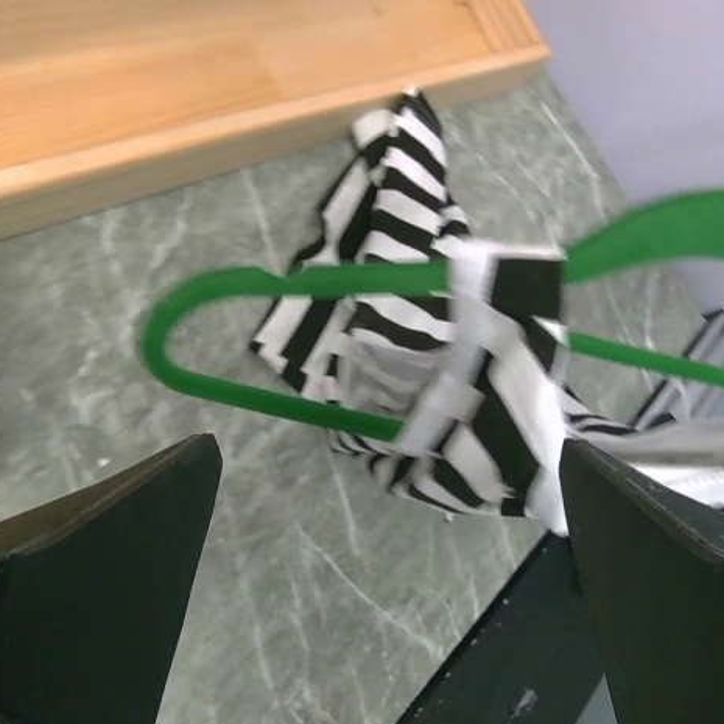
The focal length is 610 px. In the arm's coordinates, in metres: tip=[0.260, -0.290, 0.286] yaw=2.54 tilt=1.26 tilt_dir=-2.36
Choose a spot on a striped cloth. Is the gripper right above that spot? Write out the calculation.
Striped cloth: at (464, 362)
Where the gripper would land: (177, 526)
Gap right in the image ≈ 0.051 m
Gap up in the image ≈ 0.046 m
Image right, in the arm's axes = (cos(yaw), sin(yaw)) = (cos(2.54), sin(2.54)) = (-0.824, 0.566)
Image up, in the arm's axes = (-sin(yaw), cos(yaw)) = (-0.566, -0.824)
Move = gap right × image right + gap up × image up = 0.051 × (-0.824, 0.566) + 0.046 × (-0.566, -0.824) = (-0.068, -0.009) m
Target = tip + move = (0.260, -0.290) + (-0.068, -0.009) = (0.192, -0.299) m
Distance to move = √((-0.068)² + (-0.009)²) = 0.069 m
Lined up (within 0.02 m)? 0.069 ≥ 0.02, so no
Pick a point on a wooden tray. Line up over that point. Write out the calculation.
Wooden tray: at (63, 109)
Where the gripper would land: (177, 526)
Gap right in the image ≈ -0.107 m
Gap up in the image ≈ 0.254 m
Image right, in the arm's axes = (cos(yaw), sin(yaw)) = (cos(2.54), sin(2.54)) = (-0.824, 0.566)
Image up, in the arm's axes = (-sin(yaw), cos(yaw)) = (-0.566, -0.824)
Move = gap right × image right + gap up × image up = -0.107 × (-0.824, 0.566) + 0.254 × (-0.566, -0.824) = (-0.056, -0.270) m
Target = tip + move = (0.260, -0.290) + (-0.056, -0.270) = (0.204, -0.560) m
Distance to move = √((-0.056)² + (-0.270)²) = 0.276 m
Already lined up (within 0.02 m)? 0.276 ≥ 0.02, so no
